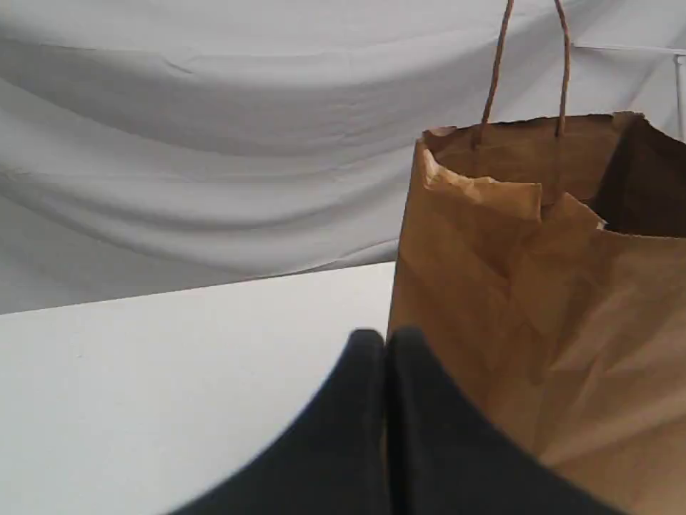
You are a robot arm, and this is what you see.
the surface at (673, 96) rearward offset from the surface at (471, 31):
0.210 m
